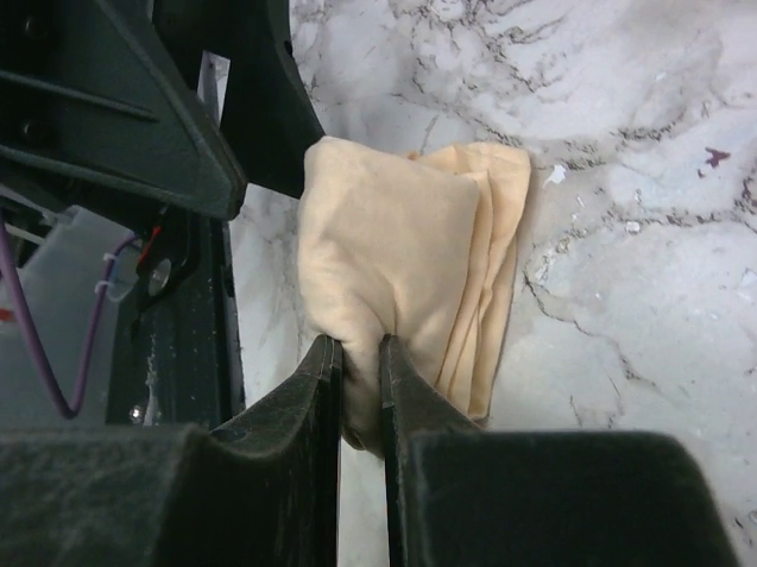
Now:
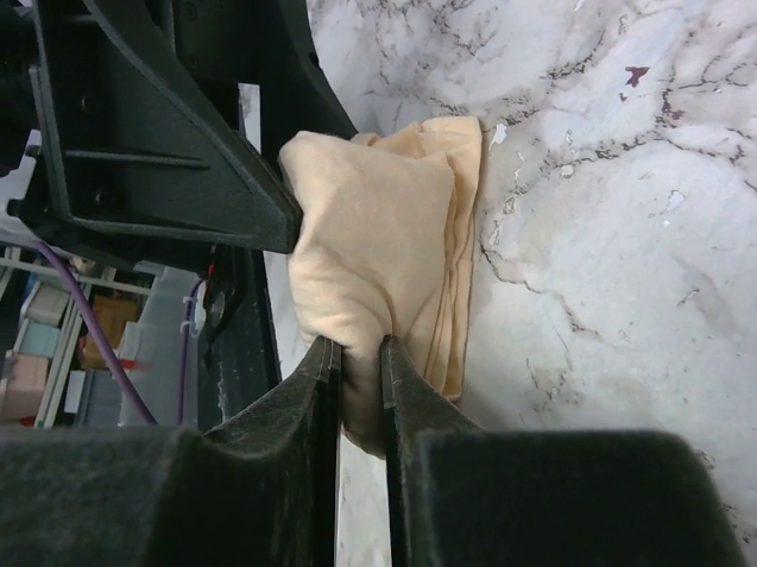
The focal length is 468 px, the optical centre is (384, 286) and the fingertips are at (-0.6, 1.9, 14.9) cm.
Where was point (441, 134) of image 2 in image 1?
[490, 159]
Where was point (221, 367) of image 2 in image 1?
[154, 341]
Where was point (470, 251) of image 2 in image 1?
[510, 278]
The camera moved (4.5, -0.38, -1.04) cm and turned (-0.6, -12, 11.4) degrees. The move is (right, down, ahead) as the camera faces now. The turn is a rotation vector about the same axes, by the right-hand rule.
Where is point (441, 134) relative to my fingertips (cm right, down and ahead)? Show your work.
Match in image 1: (490, 159)
Lens distortion: small
Corrected for the turn = (490, 159) rotated by (0.6, 12, -11.4) degrees = (569, 115)
Disparity in x = 569 - 441 = 128 px
Pixels from centre = 569 - 384 = 185 px
Depth = (focal length * move right - pixels from centre * move ahead) / disparity = (468 * 4.5 - 185 * (-1.04)) / 128 = (2106 - (-192.4)) / 128 = 2298.4 / 128 = 18.0 cm
Right of the camera = (x - centre x) * depth / focal length = (441 - 384) * 18.0 / 468 = 2.2 cm
Down from the camera = (y - centre y) * depth / focal length = (134 - 286) * 18.0 / 468 = -5.8 cm
Offset = (right, down, depth) - fingertips = (2.2, -5.8, 18.0) - (-0.6, 1.9, 14.9) = (2.8, -7.7, 3.1) cm
Is that point where the fingertips would close? no
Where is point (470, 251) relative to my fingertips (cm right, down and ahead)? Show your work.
Match in image 1: (510, 278)
Lens distortion: small
Corrected for the turn = (510, 278) rotated by (0.6, 12, -11.4) degrees = (617, 235)
Disparity in x = 617 - 470 = 147 px
Pixels from centre = 617 - 384 = 233 px
Depth = (focal length * move right - pixels from centre * move ahead) / disparity = (468 * 4.5 - 233 * (-1.04)) / 147 = (2106 - (-242.32)) / 147 = 2348.32 / 147 = 16.0 cm
Right of the camera = (x - centre x) * depth / focal length = (470 - 384) * 16.0 / 468 = 2.9 cm
Down from the camera = (y - centre y) * depth / focal length = (251 - 286) * 16.0 / 468 = -1.2 cm
Offset = (right, down, depth) - fingertips = (2.9, -1.2, 16.0) - (-0.6, 1.9, 14.9) = (3.5, -3.1, 1.1) cm
Is that point where the fingertips would close? no
